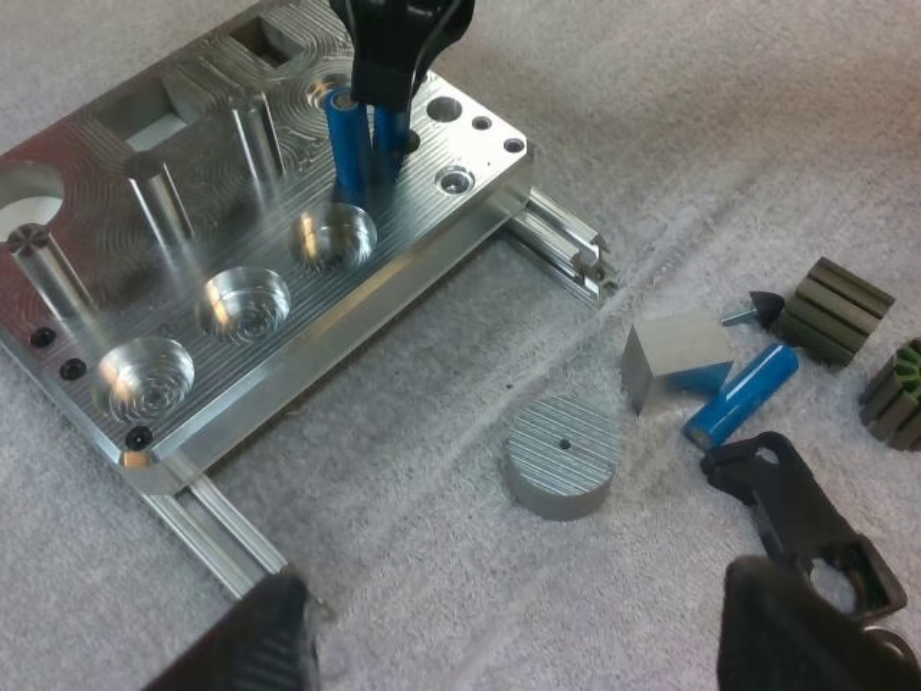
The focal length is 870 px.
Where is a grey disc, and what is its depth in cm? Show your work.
Location: (564, 445)
Edges: (541, 516), (579, 403)
Size in pixels = sqrt((579 - 541)**2 + (516 - 403)**2) = 119 px
Actual size ~ 5.4 cm
Distance = focal length * actual size / size in pixels = 870 * 5.4 / 119 = 39.5 cm
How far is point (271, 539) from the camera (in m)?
0.390
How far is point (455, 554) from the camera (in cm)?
38.8
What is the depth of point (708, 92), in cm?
53.9
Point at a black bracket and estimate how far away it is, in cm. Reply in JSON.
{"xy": [800, 526], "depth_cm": 38.3}
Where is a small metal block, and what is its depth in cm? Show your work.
Location: (672, 353)
Edges: (622, 373), (728, 343)
Size in pixels = sqrt((728 - 622)**2 + (373 - 343)**2) = 110 px
Actual size ~ 5.3 cm
Distance = focal length * actual size / size in pixels = 870 * 5.3 / 110 = 41.9 cm
